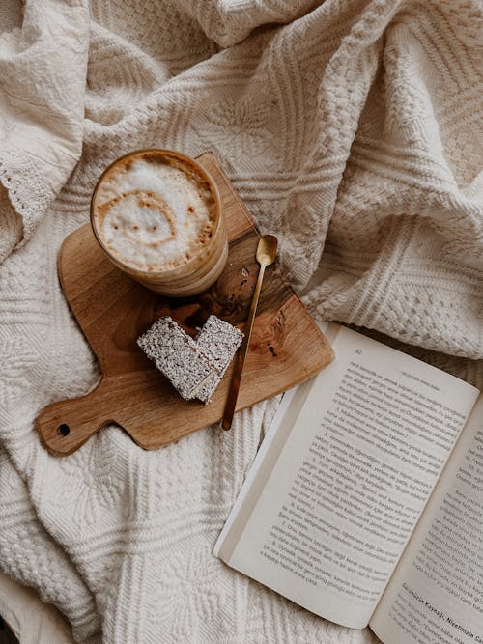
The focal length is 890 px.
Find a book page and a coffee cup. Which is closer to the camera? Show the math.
Book page: at (346, 478), depth ≈ 65.5 cm
Coffee cup: at (160, 221), depth ≈ 57.8 cm
Depths: 57.8 < 65.5
Closer to the camera: coffee cup
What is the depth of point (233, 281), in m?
0.66
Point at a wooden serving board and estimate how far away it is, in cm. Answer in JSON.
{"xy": [140, 309], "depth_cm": 65.4}
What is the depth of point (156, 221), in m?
0.58
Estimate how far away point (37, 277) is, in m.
0.65
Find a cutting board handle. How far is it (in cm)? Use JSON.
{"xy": [72, 422], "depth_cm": 65.0}
